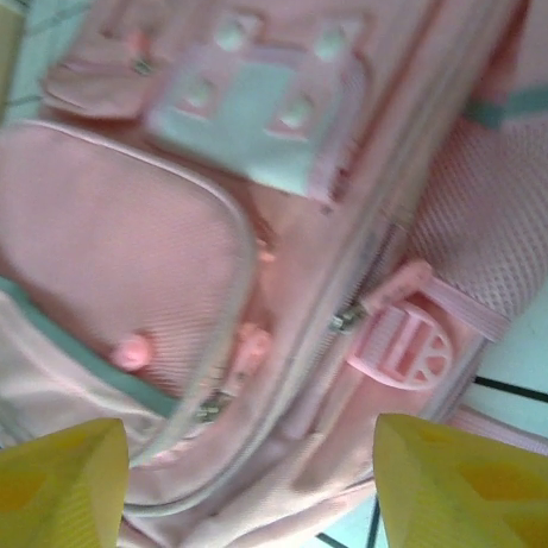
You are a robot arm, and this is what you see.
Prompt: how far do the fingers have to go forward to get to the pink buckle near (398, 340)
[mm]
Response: 86 millimeters

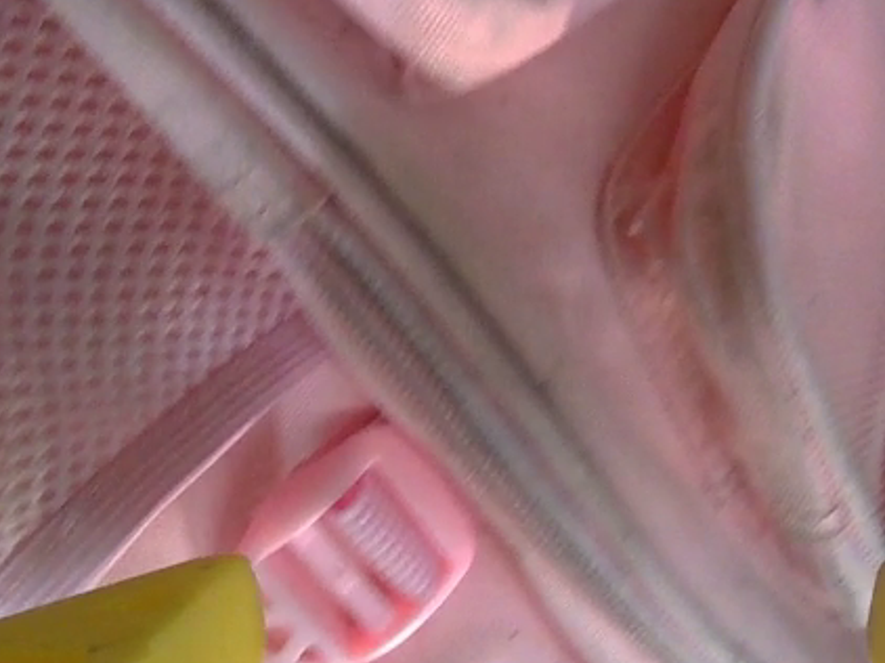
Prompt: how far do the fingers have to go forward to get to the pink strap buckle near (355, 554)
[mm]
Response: 33 millimeters

